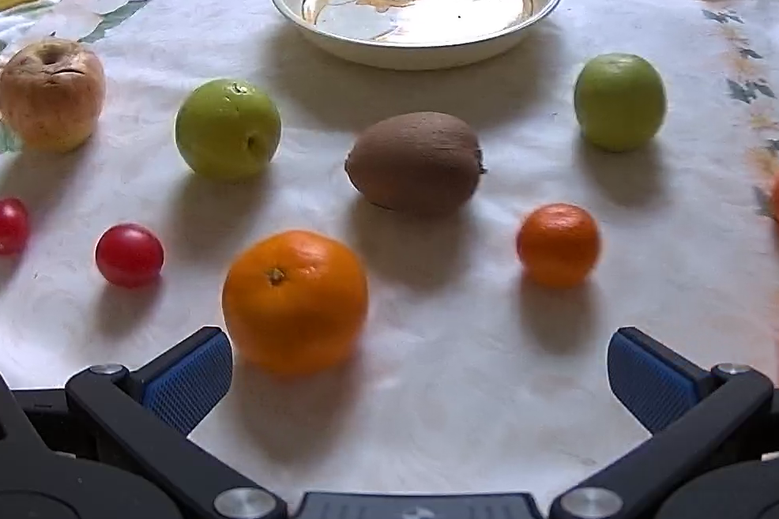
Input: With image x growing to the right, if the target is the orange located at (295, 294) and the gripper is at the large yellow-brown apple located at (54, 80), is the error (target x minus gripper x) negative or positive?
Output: positive
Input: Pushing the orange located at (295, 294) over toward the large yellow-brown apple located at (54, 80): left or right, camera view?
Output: left
